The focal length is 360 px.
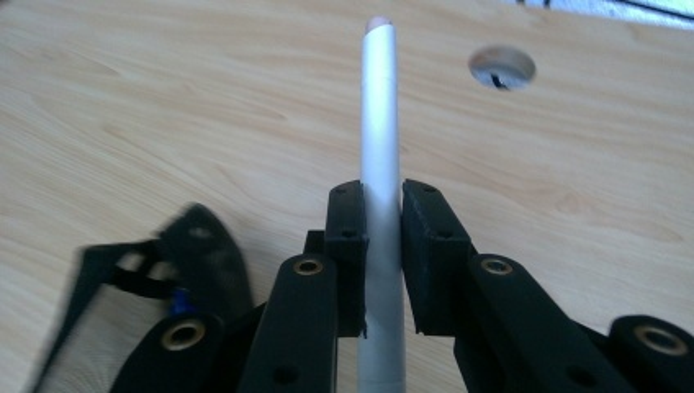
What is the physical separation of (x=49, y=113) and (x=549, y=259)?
1.323 feet

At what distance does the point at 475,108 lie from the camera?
0.26 m

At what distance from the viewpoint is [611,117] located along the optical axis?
0.24 m

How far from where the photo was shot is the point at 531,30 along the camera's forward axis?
11.63 inches

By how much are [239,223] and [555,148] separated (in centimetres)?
21.5

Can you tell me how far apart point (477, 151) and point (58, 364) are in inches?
9.57

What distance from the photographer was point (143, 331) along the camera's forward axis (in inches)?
8.04

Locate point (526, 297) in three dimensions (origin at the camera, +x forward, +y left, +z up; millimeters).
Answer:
(62, -32, -18)

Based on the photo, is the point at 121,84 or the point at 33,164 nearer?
the point at 33,164

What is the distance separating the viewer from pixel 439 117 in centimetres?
26.0

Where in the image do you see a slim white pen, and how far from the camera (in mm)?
(380,154), 99 mm

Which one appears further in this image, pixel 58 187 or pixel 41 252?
pixel 58 187

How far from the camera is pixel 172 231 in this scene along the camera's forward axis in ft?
0.53

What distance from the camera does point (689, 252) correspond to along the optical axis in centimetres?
19.5

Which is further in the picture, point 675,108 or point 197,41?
point 197,41

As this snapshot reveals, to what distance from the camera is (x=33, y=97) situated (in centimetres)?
32.1

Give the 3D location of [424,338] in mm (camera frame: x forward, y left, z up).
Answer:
(187, -41, -75)

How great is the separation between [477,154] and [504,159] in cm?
1.8
